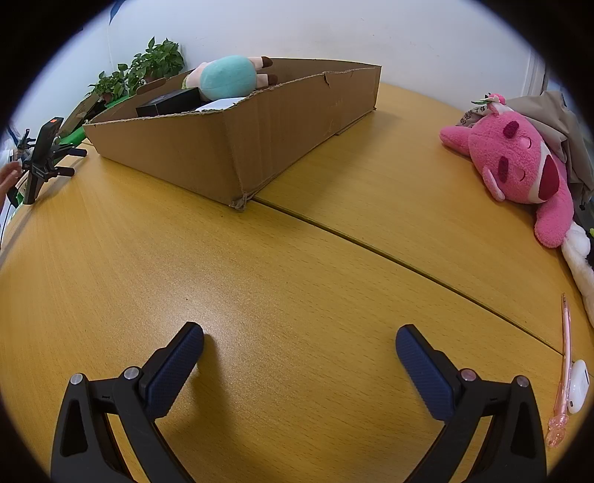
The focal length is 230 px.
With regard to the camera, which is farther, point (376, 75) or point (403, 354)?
point (376, 75)

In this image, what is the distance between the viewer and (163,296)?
0.421 ft

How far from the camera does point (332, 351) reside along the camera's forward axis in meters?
0.111

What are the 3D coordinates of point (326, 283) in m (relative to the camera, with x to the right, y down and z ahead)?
(0.017, 0.015, 0.136)

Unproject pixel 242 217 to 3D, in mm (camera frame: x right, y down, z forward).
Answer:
(-42, -30, 168)

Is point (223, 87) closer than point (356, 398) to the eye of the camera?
No

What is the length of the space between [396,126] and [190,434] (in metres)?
0.423

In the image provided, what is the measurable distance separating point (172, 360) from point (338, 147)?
25.1 centimetres

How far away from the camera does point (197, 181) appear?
0.169 m

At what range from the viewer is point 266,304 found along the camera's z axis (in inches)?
5.01

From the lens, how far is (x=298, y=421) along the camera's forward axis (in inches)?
3.52

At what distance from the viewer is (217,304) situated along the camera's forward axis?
127 mm

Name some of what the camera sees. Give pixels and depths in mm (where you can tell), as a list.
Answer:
- small white case (577, 389)
- teal toy (228, 75): 286 mm
- pink pen (565, 356)
- white plush (579, 256)
- box (237, 145): 130 mm
- pink plush (520, 167)

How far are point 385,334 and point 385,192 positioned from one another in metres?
0.127

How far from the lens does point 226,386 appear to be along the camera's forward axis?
0.325 ft

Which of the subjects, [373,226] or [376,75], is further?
[376,75]

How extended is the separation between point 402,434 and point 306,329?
0.263 ft

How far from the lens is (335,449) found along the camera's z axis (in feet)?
0.262
